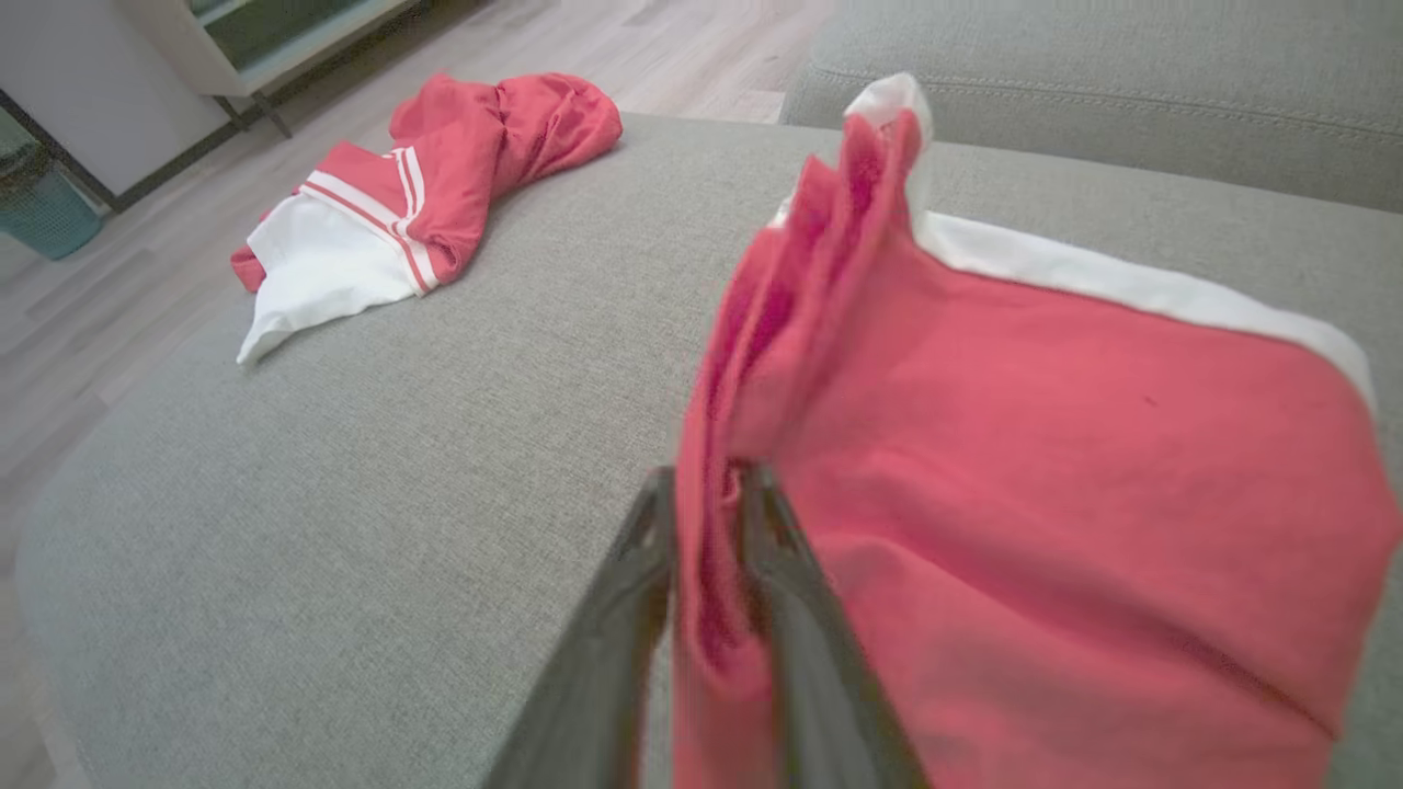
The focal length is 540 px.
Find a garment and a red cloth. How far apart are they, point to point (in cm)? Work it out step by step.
Garment: at (367, 239), depth ≈ 32.9 cm
Red cloth: at (485, 135), depth ≈ 31.3 cm
Difference across the image ≈ 9.6 cm
Depth difference = 32.9 − 31.3 = 1.6 cm
Distance = √(difference across the image² + depth difference²) = √(9.6² + 1.6²) = 9.7 cm
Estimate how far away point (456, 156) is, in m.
0.316
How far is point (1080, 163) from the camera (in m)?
0.261
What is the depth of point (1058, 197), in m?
0.241
